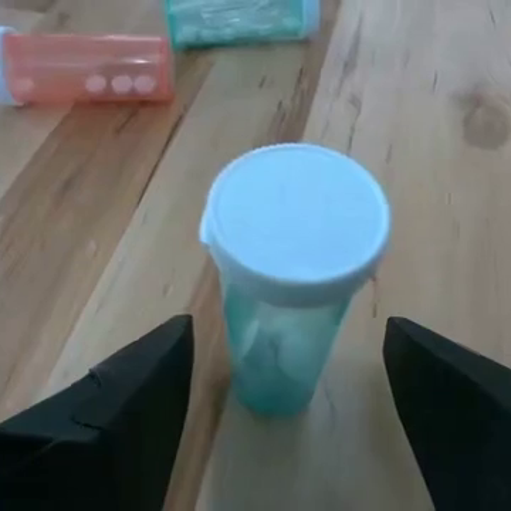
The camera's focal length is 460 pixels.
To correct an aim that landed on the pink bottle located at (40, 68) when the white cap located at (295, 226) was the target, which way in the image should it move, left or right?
right
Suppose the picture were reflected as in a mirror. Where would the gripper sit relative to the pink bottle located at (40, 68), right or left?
left
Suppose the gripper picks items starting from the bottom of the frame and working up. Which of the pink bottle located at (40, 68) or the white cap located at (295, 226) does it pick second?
the pink bottle
